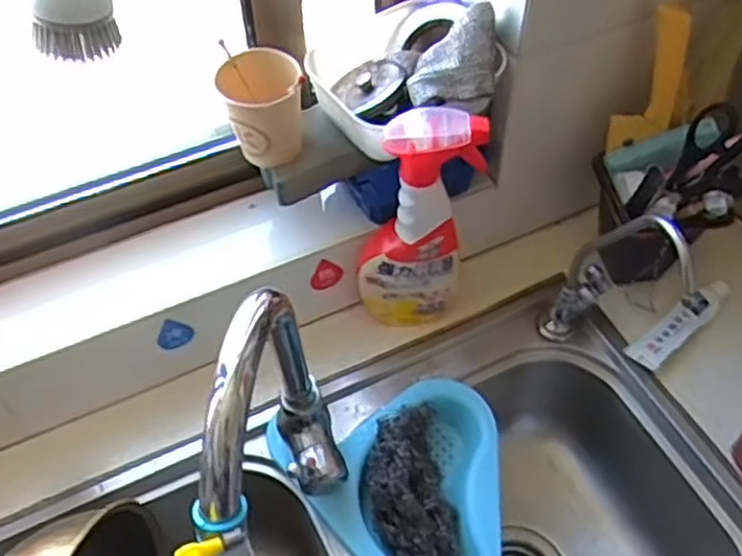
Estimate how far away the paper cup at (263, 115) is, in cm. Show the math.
Edge pixels: (259, 47), (259, 168)
Physical size ≈ 10.5 cm
Apparent size = 168 - 47 = 121 px
Focal length ≈ 750 px
Depth = focal length * physical size / apparent size = 750 * 10.5 / 121 = 65.1 cm
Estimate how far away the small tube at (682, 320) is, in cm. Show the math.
Edge pixels: (636, 362), (726, 283)
Physical size ≈ 12.7 cm
Apparent size = sqrt((726 - 636)^2 + (362 - 283)^2) = 120 px
Depth = focal length * physical size / apparent size = 750 * 12.7 / 120 = 79.4 cm
